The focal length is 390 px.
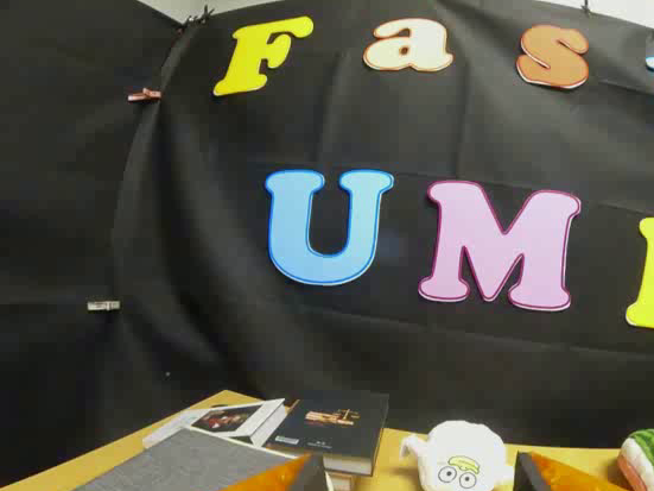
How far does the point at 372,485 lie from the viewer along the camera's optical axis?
21.52 inches

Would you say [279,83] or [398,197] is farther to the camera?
[279,83]

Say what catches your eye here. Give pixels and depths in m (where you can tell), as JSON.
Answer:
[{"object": "white plush toy", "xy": [461, 467], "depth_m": 0.472}, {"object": "grey storage box", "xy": [162, 479]}]

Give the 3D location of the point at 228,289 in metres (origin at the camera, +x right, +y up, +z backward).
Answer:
(-0.261, -0.122, -0.993)

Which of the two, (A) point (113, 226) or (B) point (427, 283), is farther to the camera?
(A) point (113, 226)

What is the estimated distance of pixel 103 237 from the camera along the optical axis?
1.080m

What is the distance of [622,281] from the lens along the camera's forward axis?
2.366 feet

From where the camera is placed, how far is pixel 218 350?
1.039 meters

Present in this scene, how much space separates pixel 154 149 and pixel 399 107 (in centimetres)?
76.0

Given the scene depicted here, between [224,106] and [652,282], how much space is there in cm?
128.6

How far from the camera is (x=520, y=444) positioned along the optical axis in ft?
2.473

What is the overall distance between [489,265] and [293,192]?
52.2cm

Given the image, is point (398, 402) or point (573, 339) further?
point (398, 402)

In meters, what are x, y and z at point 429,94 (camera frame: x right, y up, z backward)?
(0.229, 0.446, -0.899)

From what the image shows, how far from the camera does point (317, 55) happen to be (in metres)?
1.001

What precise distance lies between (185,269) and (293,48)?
78.4 cm

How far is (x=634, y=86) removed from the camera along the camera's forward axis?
735 millimetres

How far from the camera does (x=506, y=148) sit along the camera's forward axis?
2.730 feet
